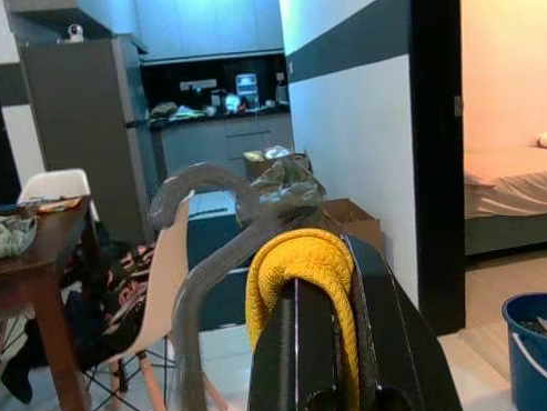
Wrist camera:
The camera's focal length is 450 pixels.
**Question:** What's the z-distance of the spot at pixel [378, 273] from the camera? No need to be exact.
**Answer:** Approx. 9 cm

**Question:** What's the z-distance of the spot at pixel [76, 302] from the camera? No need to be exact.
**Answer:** Approx. 101 cm

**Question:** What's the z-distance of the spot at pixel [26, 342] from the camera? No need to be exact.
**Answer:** Approx. 104 cm

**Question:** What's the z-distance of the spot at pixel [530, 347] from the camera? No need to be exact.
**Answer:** Approx. 114 cm

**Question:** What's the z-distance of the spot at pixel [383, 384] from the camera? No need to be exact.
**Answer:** Approx. 7 cm

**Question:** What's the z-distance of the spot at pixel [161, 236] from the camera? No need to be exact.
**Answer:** Approx. 99 cm

